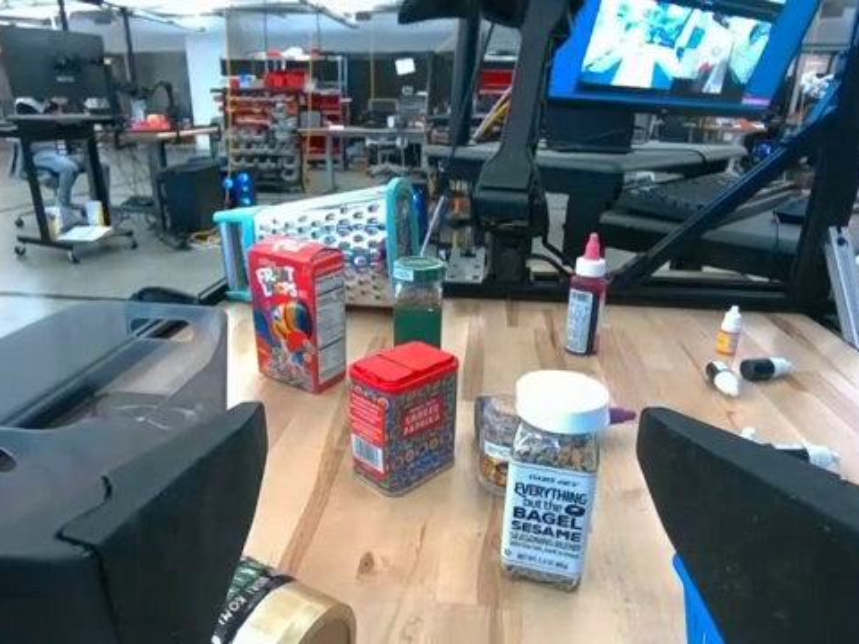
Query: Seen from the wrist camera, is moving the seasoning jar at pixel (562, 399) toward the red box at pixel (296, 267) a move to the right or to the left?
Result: Left.
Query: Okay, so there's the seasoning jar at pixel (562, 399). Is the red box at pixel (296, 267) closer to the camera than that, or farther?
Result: Farther.
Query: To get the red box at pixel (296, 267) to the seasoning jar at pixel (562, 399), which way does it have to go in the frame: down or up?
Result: Down.
